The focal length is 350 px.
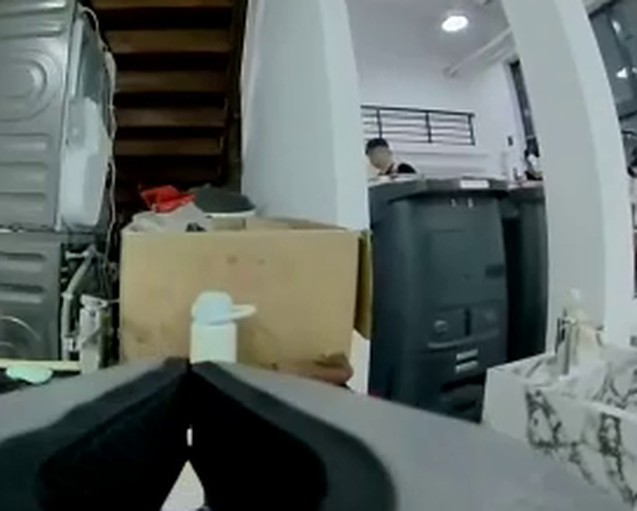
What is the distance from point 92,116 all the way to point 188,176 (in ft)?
5.99

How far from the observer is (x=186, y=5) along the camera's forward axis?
58.85 inches

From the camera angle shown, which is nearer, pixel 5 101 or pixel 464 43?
pixel 5 101

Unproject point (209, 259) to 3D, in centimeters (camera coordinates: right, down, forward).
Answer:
(-21.8, 1.1, 70.8)

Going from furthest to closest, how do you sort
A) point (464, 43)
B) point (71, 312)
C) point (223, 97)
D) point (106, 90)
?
point (464, 43) > point (223, 97) > point (106, 90) > point (71, 312)

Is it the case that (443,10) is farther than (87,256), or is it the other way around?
(443,10)

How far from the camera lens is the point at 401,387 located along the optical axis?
1.29 m

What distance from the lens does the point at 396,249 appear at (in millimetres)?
1288

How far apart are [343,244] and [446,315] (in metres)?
0.64

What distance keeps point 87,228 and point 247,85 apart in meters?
1.88

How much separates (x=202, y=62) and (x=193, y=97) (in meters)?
0.28

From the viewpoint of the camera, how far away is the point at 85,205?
91.1 centimetres

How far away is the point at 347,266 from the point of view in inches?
32.57

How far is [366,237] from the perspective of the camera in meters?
0.84

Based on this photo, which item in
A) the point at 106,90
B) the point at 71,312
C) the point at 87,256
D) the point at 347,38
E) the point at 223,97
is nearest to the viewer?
the point at 71,312

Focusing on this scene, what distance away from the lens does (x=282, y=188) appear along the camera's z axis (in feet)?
5.25

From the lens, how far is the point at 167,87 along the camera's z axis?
6.253ft

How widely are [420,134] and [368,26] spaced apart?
238.7 centimetres

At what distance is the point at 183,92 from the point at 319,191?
55.99 inches

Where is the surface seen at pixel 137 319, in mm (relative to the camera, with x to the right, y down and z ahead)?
(-365, 149, 676)

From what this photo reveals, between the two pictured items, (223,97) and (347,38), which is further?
(223,97)

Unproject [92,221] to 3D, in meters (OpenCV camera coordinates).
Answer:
(-0.735, -0.091, 1.001)

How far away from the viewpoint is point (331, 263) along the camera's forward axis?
0.81m
